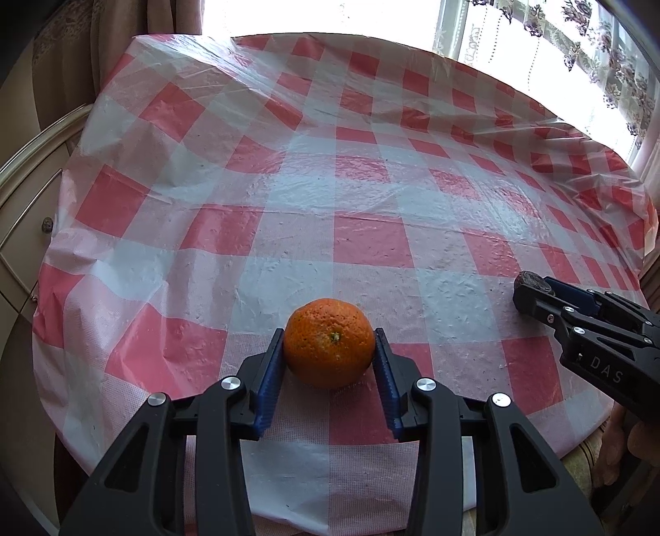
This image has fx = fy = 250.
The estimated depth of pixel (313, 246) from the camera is 177mm.
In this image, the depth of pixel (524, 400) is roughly 112mm.
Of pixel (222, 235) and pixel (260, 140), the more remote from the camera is pixel (260, 140).
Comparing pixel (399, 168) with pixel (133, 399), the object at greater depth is pixel (399, 168).
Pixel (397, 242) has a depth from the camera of 188mm.
